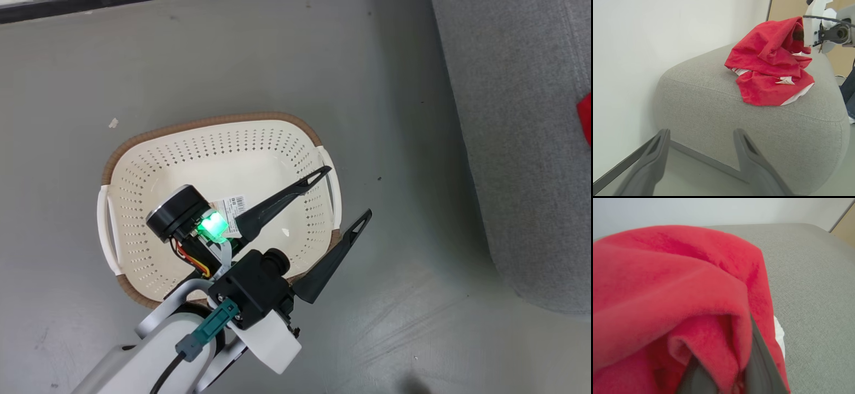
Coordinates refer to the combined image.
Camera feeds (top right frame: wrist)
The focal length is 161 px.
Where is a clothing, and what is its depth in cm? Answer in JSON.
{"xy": [767, 69], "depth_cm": 35.3}
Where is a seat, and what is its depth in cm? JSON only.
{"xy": [708, 96], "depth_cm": 42.0}
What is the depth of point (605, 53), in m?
0.39
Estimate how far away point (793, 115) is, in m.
0.34
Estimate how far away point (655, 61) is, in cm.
53.9
